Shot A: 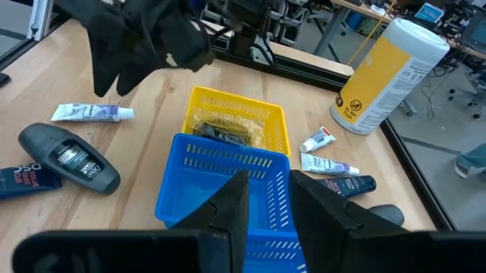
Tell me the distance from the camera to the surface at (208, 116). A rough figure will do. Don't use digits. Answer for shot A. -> sixteen inches
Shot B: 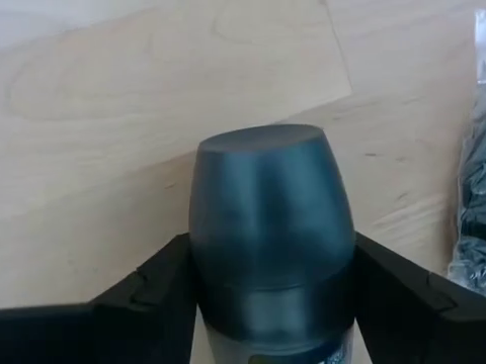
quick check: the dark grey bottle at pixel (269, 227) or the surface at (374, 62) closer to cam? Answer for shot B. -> the dark grey bottle at pixel (269, 227)
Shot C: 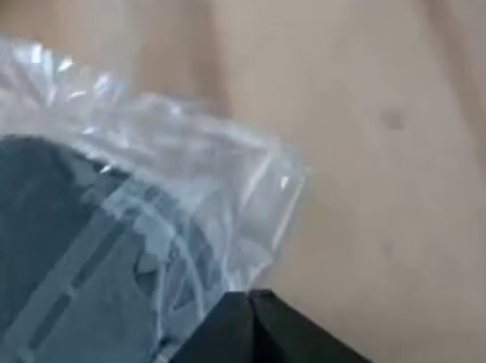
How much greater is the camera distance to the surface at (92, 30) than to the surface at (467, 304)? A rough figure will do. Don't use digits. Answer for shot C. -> two inches
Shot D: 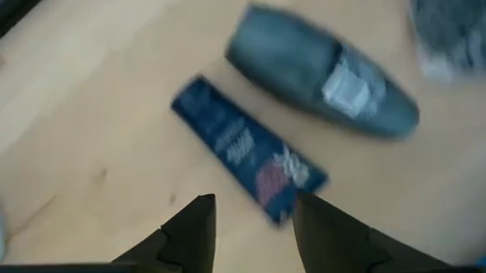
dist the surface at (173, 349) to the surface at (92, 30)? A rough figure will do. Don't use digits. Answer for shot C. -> three inches
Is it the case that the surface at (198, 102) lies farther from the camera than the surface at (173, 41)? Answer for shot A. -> yes
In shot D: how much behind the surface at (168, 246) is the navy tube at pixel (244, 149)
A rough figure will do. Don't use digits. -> four inches
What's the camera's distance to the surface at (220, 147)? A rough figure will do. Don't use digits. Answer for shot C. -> five inches
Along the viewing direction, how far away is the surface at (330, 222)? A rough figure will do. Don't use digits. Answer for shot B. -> three inches
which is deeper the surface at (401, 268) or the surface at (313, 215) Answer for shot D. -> the surface at (313, 215)
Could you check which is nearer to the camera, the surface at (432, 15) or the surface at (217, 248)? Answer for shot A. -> the surface at (217, 248)
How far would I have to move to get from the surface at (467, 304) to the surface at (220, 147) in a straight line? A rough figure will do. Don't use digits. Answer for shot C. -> two inches
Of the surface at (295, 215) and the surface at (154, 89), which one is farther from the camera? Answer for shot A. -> the surface at (154, 89)
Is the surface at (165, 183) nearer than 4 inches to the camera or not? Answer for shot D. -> no
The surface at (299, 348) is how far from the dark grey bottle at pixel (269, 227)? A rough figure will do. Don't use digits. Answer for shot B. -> one inch
